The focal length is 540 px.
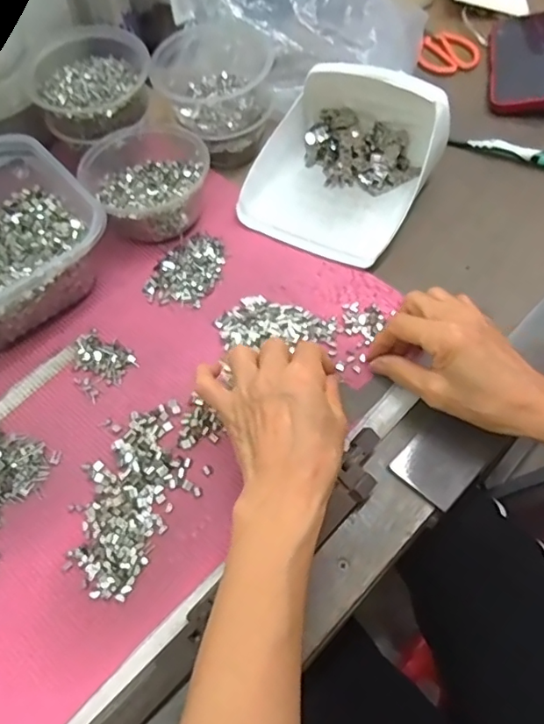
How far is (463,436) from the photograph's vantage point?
0.40 metres

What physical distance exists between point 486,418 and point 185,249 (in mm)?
290

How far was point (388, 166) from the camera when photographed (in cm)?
53.0

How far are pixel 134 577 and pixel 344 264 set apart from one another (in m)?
0.30

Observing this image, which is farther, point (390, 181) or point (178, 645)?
point (390, 181)

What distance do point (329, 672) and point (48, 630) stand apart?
0.27 meters

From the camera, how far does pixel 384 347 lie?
16.01 inches

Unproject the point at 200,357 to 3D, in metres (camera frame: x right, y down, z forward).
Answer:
(-0.059, -0.004, 0.443)

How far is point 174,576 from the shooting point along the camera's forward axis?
360 mm

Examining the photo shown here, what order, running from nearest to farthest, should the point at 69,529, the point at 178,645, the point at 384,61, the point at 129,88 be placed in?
the point at 178,645, the point at 69,529, the point at 129,88, the point at 384,61

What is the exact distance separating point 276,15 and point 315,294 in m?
0.33

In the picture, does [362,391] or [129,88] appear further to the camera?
[129,88]

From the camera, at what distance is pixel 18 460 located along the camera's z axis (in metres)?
0.40

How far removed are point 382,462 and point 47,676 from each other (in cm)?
26.0

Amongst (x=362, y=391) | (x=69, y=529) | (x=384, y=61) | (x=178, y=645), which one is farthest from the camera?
(x=384, y=61)

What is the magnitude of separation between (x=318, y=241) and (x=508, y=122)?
0.27m

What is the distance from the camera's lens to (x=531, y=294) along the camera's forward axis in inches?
19.05

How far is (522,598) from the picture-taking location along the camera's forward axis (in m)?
0.49

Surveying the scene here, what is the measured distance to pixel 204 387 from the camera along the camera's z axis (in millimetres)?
363

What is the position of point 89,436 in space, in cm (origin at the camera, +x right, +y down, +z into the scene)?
(-13.8, 5.7, 41.1)

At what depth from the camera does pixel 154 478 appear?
1.270ft

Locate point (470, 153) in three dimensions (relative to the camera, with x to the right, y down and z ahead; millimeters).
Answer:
(204, -214, 555)

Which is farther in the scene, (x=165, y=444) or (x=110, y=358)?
(x=110, y=358)
